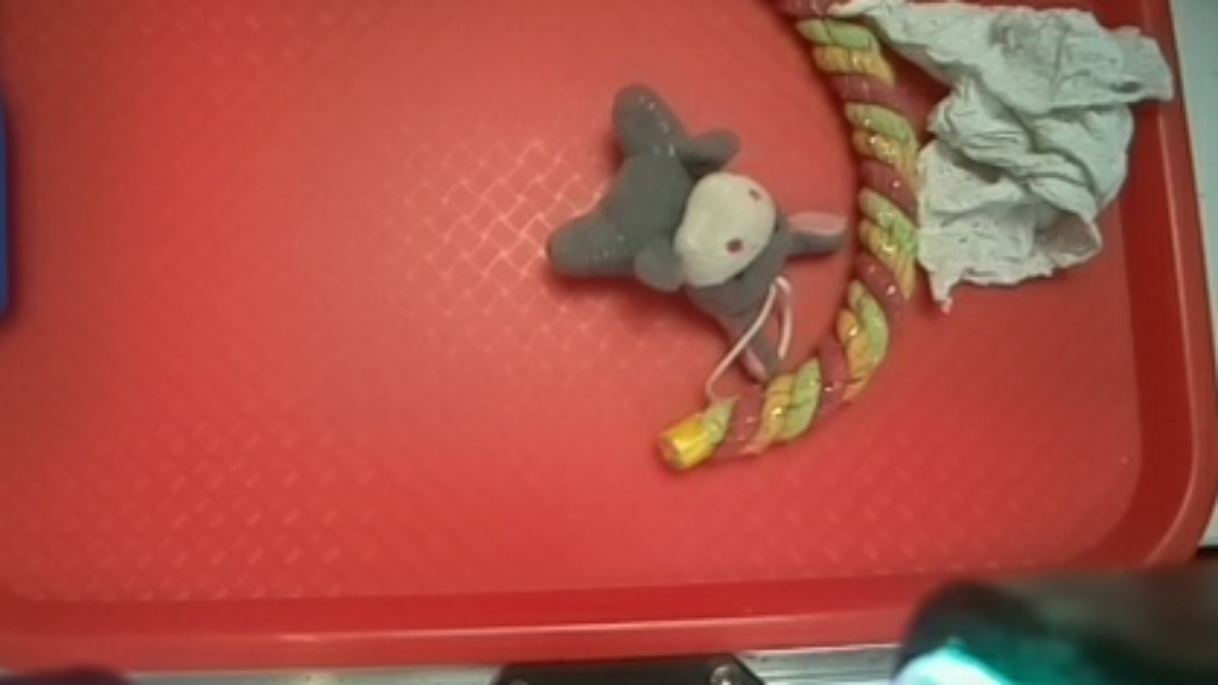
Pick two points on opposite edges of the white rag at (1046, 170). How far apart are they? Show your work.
True size ≈ 8.4 cm
Endpoints: (990, 6), (1077, 262)
Size in pixels = √((1077 − 990)² + (262 − 6)²) = 270 px
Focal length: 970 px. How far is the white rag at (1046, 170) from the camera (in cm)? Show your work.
Distance = focal length × true size ÷ size in pixels = 970 × 8.4 ÷ 270 = 30.2 cm
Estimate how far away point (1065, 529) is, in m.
0.296
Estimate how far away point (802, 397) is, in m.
0.283
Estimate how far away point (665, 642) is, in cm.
27.8
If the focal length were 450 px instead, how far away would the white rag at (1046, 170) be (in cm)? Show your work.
Distance = focal length × true size ÷ size in pixels = 450 × 8.4 ÷ 270 = 14.0 cm
